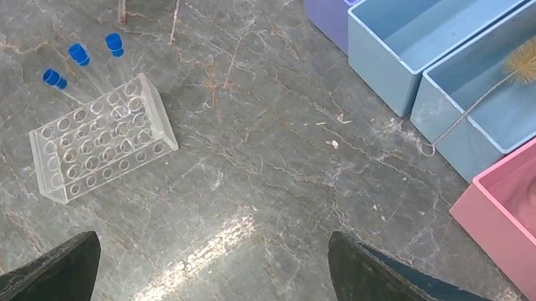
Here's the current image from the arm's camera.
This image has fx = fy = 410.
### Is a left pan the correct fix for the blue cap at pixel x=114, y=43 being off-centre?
Yes.

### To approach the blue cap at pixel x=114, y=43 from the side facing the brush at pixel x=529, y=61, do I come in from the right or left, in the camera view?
Right.

